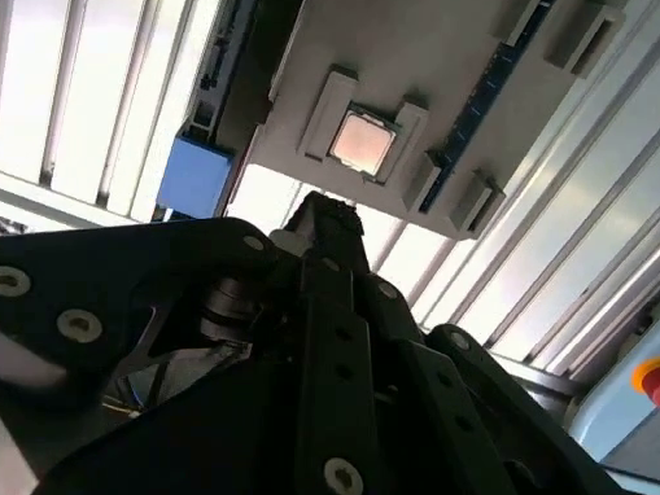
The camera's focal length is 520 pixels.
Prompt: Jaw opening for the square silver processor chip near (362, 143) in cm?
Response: 3.3

